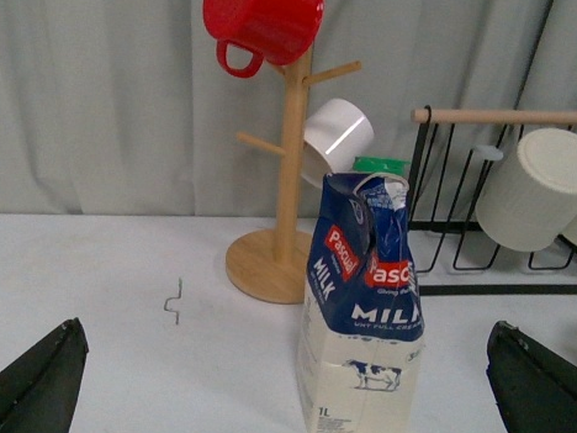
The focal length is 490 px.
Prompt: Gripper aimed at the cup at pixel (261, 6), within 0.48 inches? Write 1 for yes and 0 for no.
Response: 0

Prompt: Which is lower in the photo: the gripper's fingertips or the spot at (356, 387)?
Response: the spot at (356, 387)

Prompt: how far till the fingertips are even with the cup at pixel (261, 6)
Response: 11.8 inches

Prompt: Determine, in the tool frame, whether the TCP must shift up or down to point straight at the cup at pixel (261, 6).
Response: up

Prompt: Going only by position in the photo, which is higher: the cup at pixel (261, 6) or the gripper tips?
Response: the cup at pixel (261, 6)

